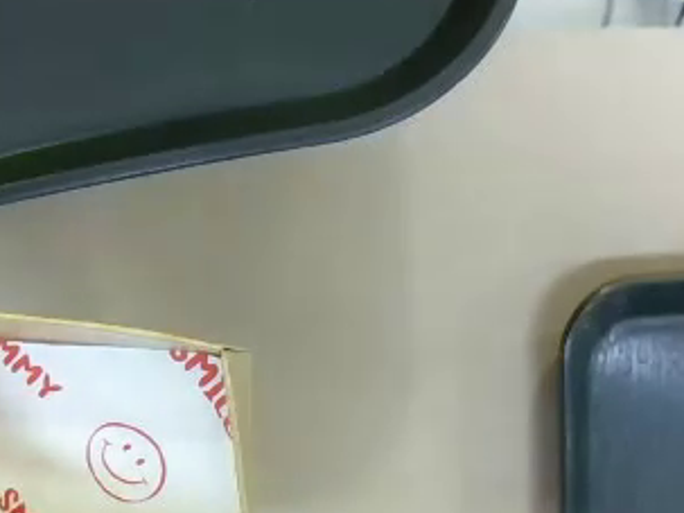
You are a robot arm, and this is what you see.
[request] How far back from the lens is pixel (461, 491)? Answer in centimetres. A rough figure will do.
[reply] 34
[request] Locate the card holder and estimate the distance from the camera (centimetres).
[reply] No card holder in this image.
